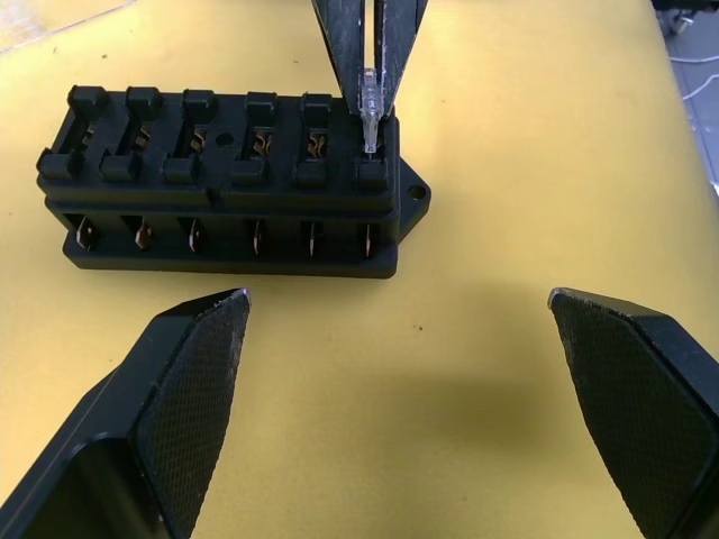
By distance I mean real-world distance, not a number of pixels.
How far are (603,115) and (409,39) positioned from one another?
10.1 cm

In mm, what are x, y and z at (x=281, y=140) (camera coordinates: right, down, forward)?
(-20, -31, 113)

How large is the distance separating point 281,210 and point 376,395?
0.171ft

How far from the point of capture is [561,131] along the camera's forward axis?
15.8cm

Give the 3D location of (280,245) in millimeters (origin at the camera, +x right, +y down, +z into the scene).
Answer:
(-21, -4, 118)

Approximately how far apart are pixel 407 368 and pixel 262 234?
5.1cm

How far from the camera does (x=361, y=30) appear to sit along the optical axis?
10.0cm

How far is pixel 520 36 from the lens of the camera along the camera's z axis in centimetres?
18.4

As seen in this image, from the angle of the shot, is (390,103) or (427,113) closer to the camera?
(390,103)

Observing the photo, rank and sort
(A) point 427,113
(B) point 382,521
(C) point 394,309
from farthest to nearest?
1. (A) point 427,113
2. (C) point 394,309
3. (B) point 382,521

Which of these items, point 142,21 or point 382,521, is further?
point 142,21

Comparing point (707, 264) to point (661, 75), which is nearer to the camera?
point (707, 264)

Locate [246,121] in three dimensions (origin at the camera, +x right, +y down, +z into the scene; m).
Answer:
(-0.030, -0.037, 0.116)

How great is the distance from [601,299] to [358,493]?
68 millimetres

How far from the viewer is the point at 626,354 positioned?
73mm

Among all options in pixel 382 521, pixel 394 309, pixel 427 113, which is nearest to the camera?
pixel 382 521

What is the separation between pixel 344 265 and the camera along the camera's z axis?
116 mm

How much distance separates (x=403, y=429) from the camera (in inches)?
4.22

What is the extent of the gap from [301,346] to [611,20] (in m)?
0.194

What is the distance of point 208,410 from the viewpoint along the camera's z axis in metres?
0.075

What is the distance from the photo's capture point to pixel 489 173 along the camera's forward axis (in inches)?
5.81

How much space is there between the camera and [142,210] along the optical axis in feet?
0.358

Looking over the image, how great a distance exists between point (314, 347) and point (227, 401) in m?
0.037
